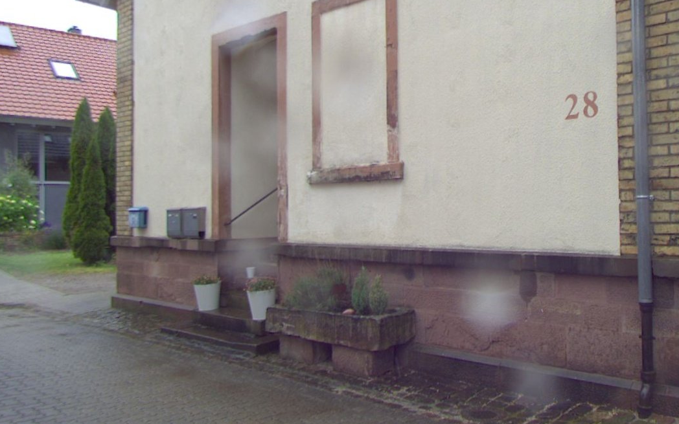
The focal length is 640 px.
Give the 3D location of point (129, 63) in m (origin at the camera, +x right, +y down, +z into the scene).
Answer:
(-3.36, -2.31, 10.79)

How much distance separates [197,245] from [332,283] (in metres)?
3.15

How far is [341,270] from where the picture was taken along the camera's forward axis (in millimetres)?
6918

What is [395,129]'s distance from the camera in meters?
6.58

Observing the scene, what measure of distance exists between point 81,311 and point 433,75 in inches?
294

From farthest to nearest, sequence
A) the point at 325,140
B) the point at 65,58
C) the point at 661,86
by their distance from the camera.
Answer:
the point at 65,58 > the point at 325,140 > the point at 661,86

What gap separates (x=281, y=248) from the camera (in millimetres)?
7804

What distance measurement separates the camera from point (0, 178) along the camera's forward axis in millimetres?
24179

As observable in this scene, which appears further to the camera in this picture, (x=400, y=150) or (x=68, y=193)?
(x=68, y=193)

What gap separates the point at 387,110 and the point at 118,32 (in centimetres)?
634

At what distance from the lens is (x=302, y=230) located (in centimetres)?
770

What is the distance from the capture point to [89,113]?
1862cm

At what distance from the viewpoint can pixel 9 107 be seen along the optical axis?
26.4m

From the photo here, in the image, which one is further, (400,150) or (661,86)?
(400,150)

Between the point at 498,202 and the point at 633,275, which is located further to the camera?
the point at 498,202

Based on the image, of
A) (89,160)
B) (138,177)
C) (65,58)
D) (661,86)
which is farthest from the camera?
(65,58)

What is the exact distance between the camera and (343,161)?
23.6 ft

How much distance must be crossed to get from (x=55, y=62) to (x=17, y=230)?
1077 cm

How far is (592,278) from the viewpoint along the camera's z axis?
4.99 m

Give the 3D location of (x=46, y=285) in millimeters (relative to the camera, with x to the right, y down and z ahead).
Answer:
(-6124, 1493, 14417)

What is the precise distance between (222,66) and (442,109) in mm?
3975

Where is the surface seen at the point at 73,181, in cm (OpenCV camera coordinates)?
(-712, -82, 1830)

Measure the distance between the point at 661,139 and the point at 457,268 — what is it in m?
2.17
